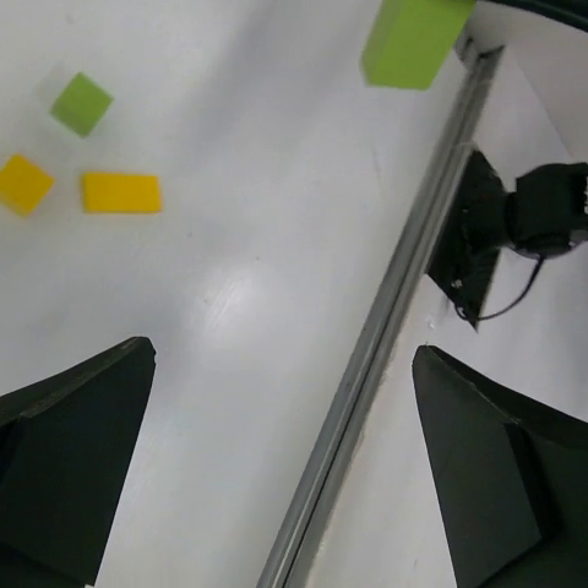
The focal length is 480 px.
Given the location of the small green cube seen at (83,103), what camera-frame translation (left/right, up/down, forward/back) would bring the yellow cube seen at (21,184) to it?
1.0 in to the right, then 2.2 in up, then 0.9 in forward
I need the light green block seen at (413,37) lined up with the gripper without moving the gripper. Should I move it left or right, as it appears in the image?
Left
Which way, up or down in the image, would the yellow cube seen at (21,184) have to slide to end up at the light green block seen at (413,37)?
Up
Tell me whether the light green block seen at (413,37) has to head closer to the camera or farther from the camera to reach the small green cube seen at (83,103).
Farther
